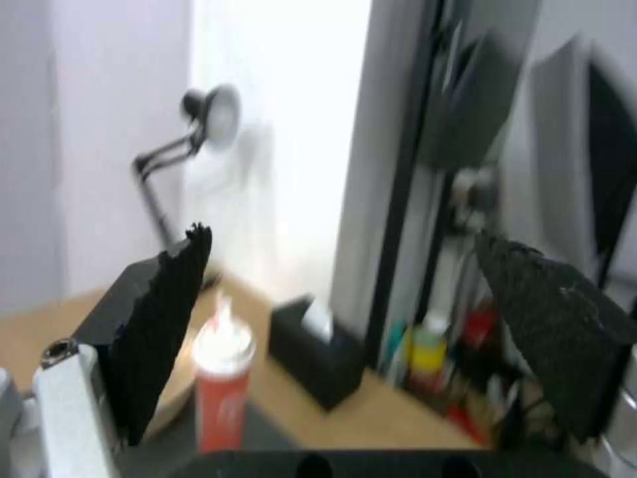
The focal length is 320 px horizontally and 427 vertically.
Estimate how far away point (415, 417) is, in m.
0.702
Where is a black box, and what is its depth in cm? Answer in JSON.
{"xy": [318, 361], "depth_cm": 66.6}
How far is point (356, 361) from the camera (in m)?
0.703
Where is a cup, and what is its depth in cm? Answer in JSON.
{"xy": [222, 385], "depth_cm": 43.6}
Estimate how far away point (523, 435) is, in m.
1.819
